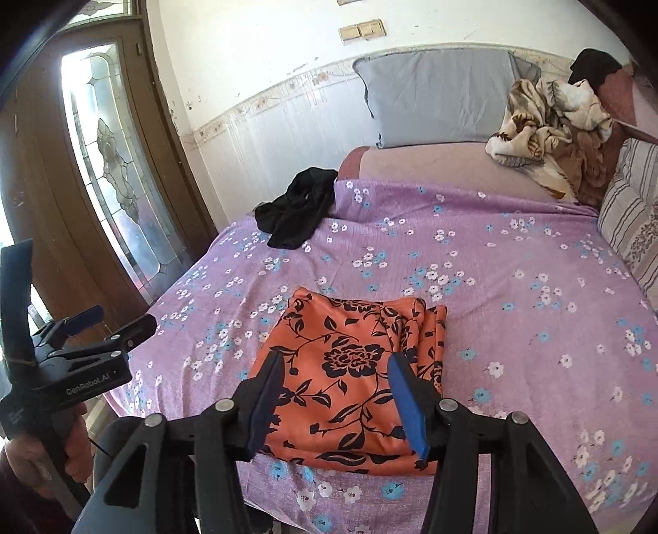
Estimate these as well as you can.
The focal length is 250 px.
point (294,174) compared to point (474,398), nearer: Point (474,398)
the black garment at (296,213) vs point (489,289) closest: Point (489,289)
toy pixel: Not in this picture
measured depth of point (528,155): 18.0 inches
